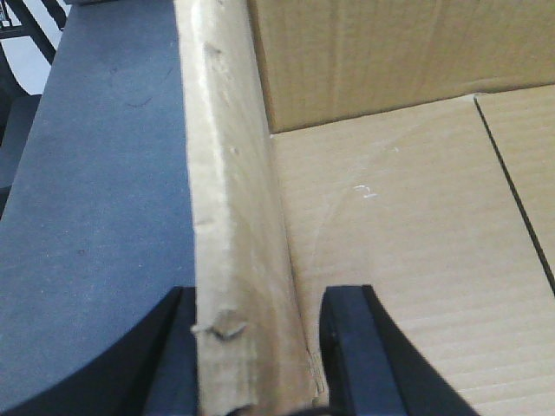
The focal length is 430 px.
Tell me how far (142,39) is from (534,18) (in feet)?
2.079

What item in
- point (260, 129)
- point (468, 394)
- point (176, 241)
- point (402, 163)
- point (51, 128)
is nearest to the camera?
point (260, 129)

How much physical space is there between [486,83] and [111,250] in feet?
1.384

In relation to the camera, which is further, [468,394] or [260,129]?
[468,394]

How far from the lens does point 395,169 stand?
297 millimetres

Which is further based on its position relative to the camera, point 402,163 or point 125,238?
point 125,238

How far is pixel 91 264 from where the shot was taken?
0.502 m

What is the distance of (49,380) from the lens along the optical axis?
42.3cm

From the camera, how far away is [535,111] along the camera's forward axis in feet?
0.999

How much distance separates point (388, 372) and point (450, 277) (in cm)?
21.2

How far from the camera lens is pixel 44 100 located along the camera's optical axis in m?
0.695

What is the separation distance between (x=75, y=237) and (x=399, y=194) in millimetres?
405

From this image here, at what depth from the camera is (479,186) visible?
28.7cm

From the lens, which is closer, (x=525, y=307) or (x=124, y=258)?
(x=525, y=307)

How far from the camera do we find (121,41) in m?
0.752

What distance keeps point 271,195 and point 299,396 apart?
86 mm

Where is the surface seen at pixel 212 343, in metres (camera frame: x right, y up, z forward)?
(-0.009, -0.026, 0.074)

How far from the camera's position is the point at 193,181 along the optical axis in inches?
3.27

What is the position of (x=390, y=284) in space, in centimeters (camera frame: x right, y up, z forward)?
(7.4, -5.8, 26.0)

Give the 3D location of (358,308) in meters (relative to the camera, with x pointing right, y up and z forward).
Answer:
(0.019, -0.025, 0.090)

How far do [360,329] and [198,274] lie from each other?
33 millimetres

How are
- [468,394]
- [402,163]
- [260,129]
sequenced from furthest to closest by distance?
[402,163]
[468,394]
[260,129]

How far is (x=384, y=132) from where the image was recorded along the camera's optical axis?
1.020ft
